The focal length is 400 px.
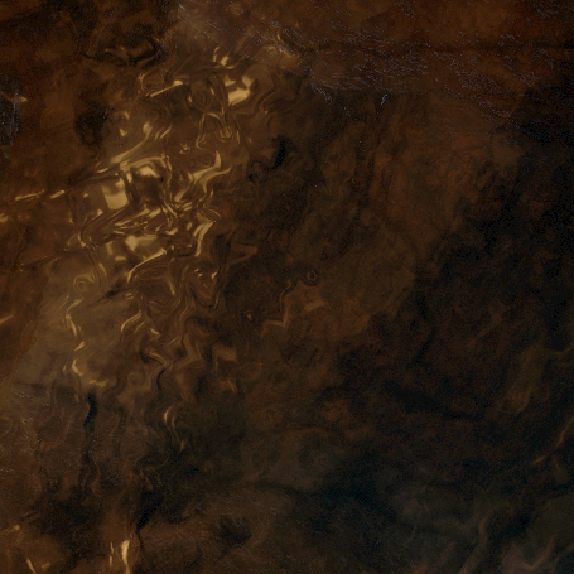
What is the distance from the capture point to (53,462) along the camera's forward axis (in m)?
3.94

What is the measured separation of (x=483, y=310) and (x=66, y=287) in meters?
5.00

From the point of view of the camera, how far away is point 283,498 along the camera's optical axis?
16.1 ft

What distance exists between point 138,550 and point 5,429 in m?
1.99

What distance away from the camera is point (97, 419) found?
190 inches

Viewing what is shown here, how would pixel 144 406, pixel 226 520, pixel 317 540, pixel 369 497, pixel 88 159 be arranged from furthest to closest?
pixel 369 497
pixel 144 406
pixel 317 540
pixel 226 520
pixel 88 159

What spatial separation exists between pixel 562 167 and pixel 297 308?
291 cm

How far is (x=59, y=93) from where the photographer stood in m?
2.45

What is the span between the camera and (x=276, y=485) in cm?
507

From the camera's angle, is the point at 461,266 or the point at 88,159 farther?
the point at 461,266

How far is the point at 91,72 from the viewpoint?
303 cm

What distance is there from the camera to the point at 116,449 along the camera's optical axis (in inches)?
171

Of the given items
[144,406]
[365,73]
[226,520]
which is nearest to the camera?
[365,73]

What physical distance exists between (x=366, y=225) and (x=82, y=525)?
3.93 metres

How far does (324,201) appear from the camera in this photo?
4.62m

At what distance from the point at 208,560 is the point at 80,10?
4.15 m

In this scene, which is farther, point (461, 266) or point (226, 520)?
point (461, 266)

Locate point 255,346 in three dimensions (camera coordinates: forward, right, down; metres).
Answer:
(4.78, -0.38, 0.72)

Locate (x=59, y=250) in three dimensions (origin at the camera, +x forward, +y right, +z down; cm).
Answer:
(330, -185, -29)

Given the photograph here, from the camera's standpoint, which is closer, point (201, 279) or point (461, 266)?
point (461, 266)

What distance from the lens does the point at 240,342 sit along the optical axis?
187 inches

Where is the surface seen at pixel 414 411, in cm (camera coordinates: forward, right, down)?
(526, 169, 166)

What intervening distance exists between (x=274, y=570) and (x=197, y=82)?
17.2 feet
